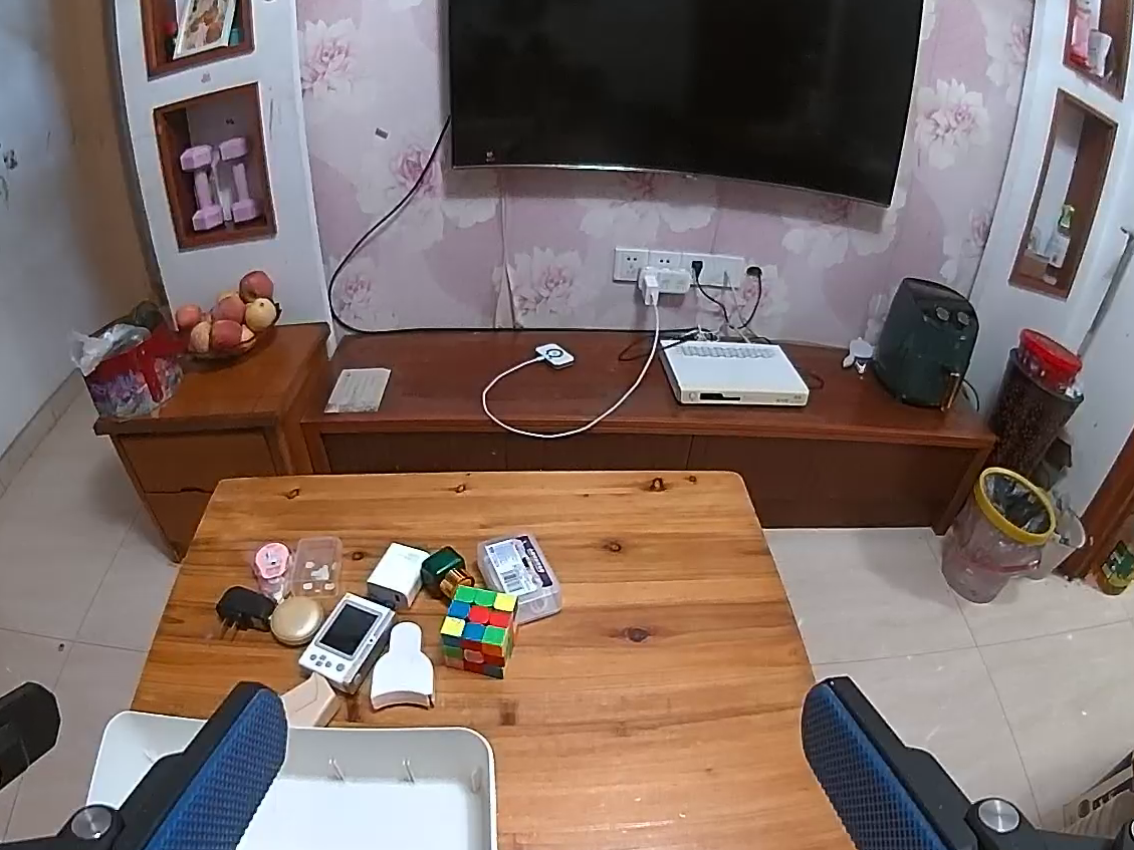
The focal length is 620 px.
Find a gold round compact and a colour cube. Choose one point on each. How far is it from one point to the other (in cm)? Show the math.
Gold round compact: at (293, 623), depth ≈ 53.4 cm
Colour cube: at (477, 628), depth ≈ 49.8 cm
Difference in the image plane ≈ 17.7 cm
Depth difference = 53.4 - 49.8 = 3.6 cm
Total distance = √(difference in the image plane² + depth difference²) = √(17.7² + 3.6²) = 18.1 cm
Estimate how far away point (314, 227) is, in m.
1.244
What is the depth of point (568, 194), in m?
1.307
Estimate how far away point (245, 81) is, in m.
0.979
